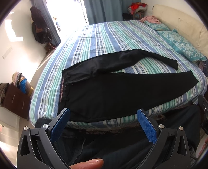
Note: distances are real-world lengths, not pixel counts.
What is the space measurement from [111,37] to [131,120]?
0.839 metres

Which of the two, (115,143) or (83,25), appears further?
(83,25)

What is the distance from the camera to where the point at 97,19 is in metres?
1.798

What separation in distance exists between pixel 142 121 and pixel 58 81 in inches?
21.42

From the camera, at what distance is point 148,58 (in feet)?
1.619

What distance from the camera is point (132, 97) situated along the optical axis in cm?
33.2

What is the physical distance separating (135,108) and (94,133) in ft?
0.917

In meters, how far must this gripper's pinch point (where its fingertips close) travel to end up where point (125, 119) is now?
0.227

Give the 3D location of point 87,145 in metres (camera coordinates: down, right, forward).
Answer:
(0.264, -0.069, 0.283)

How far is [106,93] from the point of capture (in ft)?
1.187

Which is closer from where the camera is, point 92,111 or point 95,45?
point 92,111

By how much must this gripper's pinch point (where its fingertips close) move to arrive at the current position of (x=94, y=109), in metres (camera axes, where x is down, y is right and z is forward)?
(0.064, -0.037, 0.198)

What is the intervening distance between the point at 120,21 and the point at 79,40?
107.8 centimetres

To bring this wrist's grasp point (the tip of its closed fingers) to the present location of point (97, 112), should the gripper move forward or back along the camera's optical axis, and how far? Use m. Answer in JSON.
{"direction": "forward", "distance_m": 0.189}

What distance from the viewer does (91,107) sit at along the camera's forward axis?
1.098 ft

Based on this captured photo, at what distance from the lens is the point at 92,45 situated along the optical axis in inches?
27.44

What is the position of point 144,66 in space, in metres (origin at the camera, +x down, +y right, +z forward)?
(-0.122, 0.256, 0.445)

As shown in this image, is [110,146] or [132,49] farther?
[132,49]

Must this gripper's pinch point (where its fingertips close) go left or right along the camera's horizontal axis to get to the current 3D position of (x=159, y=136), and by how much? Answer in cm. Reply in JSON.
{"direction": "right", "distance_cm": 5.2}

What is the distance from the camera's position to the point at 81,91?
38.8 centimetres

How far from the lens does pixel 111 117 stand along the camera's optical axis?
302mm

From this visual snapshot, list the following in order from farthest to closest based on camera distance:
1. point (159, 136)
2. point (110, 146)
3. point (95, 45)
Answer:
point (95, 45) > point (110, 146) > point (159, 136)

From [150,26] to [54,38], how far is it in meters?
2.719

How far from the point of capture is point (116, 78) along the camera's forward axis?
0.395 metres

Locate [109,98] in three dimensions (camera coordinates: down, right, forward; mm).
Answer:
(56, 30, 344)

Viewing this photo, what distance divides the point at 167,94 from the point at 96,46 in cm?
65.8

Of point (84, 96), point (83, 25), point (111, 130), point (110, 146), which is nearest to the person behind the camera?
point (110, 146)
